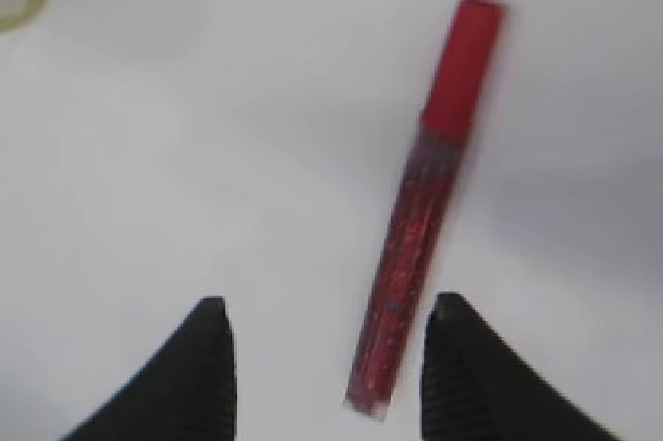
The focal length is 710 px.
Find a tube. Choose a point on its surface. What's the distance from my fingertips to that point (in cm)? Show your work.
Where the fingertips would meet: pixel (324, 315), depth ≈ 12.1 cm
Tube: pixel (424, 209), depth ≈ 19.0 cm
Ahead = object depth - fingertip depth = 19.0 - 12.1 = 6.9 cm
Right of the fingertips ≈ 2.6 cm
Down from the fingertips ≈ -1.4 cm
Straight-line distance = √(ahead² + right² + down²) = √(6.9² + 2.6² + (-1.4)²) = 7.5 cm
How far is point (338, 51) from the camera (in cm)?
19.8
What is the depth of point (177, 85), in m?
0.22
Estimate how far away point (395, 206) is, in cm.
19.5
